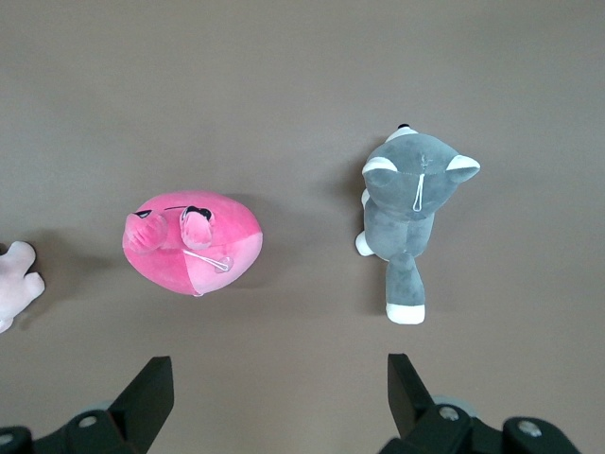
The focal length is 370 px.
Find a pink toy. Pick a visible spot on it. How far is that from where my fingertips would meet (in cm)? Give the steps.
Where the fingertips would meet: pixel (280, 361), depth ≈ 16.4 cm
Pink toy: pixel (192, 241), depth ≈ 40.9 cm
Ahead = object depth − fingertip depth = 40.9 − 16.4 = 24.5 cm
Right of the fingertips ≈ -11.5 cm
Down from the fingertips ≈ -4.5 cm
Straight-line distance = √(ahead² + right² + down²) = √(24.5² + (-11.5)² + (-4.5)²) = 27.4 cm
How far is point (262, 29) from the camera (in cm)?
57.0
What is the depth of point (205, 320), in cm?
61.2
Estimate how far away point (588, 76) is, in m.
0.579
